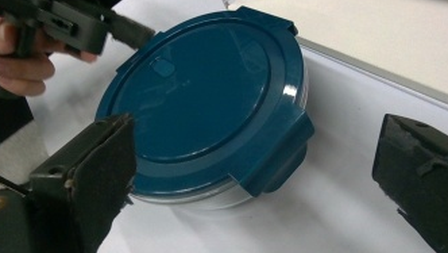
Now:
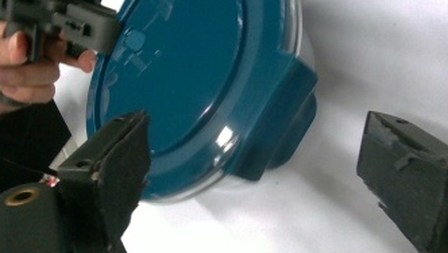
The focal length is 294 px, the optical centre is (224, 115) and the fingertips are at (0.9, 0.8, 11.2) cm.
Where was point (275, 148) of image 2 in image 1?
[273, 177]
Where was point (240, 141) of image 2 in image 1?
[249, 165]
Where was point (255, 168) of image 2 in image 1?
[258, 187]
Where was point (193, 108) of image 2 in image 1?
[212, 133]
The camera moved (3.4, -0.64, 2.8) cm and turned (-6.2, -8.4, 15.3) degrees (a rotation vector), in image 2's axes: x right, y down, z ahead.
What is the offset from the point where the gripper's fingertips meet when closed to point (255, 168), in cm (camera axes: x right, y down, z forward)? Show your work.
In image 1: (258, 187)
Lens distortion: small
Without the rotation = (258, 187) rotated by (6.2, 8.4, -15.3) degrees = (315, 139)
Disparity in x = 315 − 255 = 60 px
Pixels from centre = 315 − 224 = 91 px
Depth = (focal length × move right − pixels from centre × move ahead) ÷ disparity = (294 × 3.4 − 91 × 2.8) ÷ 60 = (999.6 − 254.8) ÷ 60 = 744.8 ÷ 60 = 12.4 cm
Right of the camera = (x − centre x) × depth ÷ focal length = (255 − 224) × 12.4 ÷ 294 = 1.3 cm
Down from the camera = (y − centre y) × depth ÷ focal length = (168 − 115) × 12.4 ÷ 294 = 2.2 cm
Offset = (right, down, depth) − fingertips = (1.3, 2.2, 12.4) − (0.9, 0.8, 11.2) = (0.4, 1.4, 1.2) cm
Between the fingers? maybe
